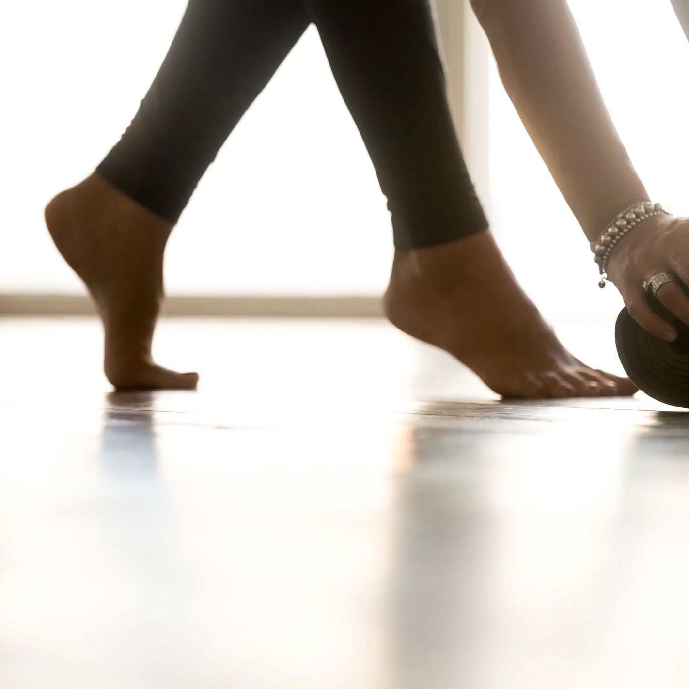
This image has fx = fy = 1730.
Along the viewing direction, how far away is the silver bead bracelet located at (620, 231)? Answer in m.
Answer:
1.534 m.
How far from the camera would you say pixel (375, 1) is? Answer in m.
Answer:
1.741 m.
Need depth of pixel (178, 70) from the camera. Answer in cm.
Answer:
184.2 cm.
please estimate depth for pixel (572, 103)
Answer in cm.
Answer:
161.2 cm.
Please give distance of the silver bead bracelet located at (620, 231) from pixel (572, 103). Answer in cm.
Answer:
15.3 cm.
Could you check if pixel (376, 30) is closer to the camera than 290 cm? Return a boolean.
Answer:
True
